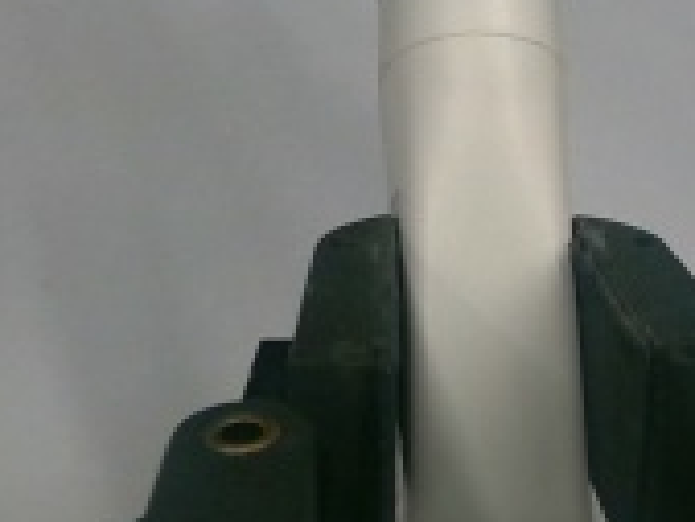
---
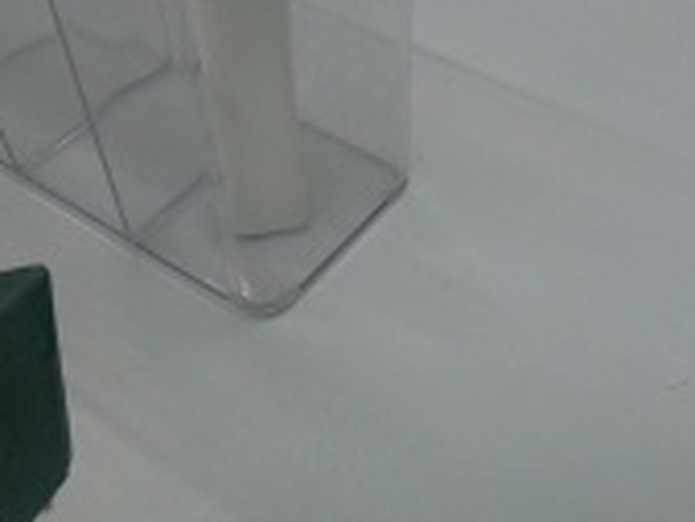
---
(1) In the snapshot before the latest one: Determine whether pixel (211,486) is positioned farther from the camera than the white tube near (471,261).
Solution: No.
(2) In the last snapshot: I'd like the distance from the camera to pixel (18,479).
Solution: 8.1 centimeters.
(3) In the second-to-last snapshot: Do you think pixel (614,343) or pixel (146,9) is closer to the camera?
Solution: Pixel (614,343).
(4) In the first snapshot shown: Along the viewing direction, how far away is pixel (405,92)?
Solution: 9.1 centimeters.
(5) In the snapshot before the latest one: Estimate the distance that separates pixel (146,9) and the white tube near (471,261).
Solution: 21.4 centimeters.
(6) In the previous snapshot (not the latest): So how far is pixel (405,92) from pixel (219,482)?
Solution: 4.6 centimeters.
